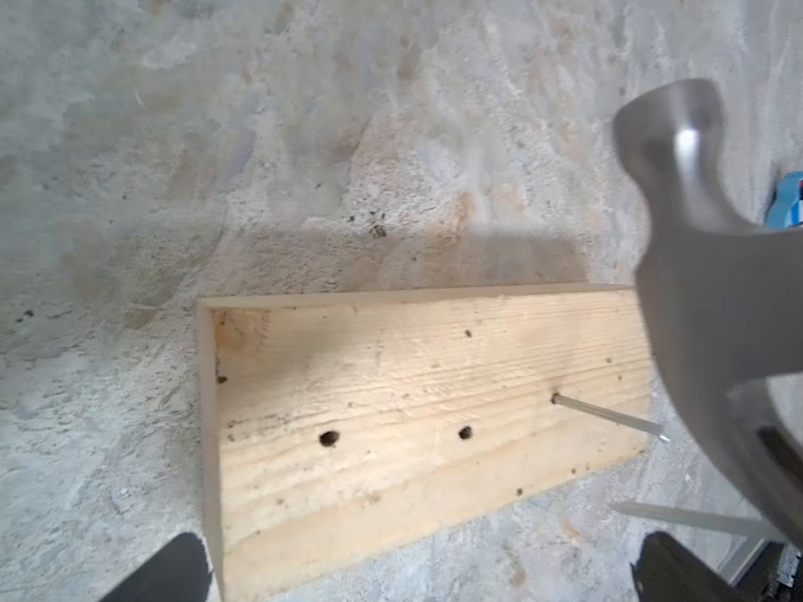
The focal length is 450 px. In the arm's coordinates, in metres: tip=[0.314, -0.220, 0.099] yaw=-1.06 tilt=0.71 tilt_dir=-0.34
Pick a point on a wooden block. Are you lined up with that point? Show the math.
Wooden block: pixel (391, 412)
Going straight down, the gripper lands at: (339, 469)
Offset right in the picture ≈ 0.018 m
Offset up in the picture ≈ 0.013 m
Picture right, in the arm's axes = (cos(yaw), sin(yaw)) = (cos(-1.06), sin(-1.06)) = (0.489, -0.872)
Picture up, in the arm's axes = (-sin(yaw), cos(yaw)) = (0.872, 0.489)
Move = offset right × picture right + offset up × picture up = 0.018 × (0.489, -0.872) + 0.013 × (0.872, 0.489) = (0.020, -0.009) m
New position = tip + move = (0.314, -0.220) + (0.020, -0.009) = (0.334, -0.229) m
Distance to move = √(0.020² + (-0.009)²) = 0.022 m
Lined up (within 0.02 m)? 0.022 ≥ 0.02, so no
